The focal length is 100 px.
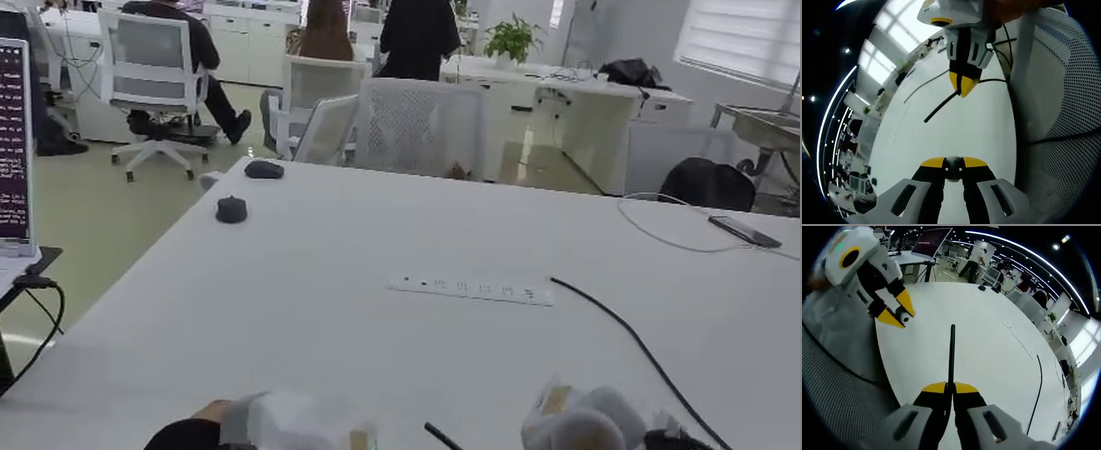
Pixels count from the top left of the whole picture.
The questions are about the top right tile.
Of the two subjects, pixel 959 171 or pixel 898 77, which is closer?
pixel 959 171

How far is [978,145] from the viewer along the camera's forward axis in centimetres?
22.9

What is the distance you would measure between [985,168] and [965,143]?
18.0cm

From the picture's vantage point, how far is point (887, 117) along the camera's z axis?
798mm

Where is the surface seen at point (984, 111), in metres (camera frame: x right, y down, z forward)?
(0.088, -0.005, 0.269)

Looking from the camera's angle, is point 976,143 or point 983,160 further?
point 976,143

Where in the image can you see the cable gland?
(952,169)

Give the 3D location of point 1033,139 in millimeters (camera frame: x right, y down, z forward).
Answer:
(170, 56, 154)

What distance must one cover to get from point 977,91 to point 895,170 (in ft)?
1.636

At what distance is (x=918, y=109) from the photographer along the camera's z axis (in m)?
0.490

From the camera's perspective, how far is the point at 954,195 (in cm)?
18.5

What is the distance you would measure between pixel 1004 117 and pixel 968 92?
0.129 m

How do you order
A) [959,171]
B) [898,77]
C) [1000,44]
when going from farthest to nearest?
[1000,44]
[898,77]
[959,171]

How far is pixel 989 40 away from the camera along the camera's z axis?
0.092m

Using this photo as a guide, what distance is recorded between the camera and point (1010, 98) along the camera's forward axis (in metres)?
0.249

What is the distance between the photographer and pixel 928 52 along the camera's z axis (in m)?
1.272

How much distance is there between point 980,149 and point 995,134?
0.052 metres

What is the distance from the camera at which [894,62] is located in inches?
90.87
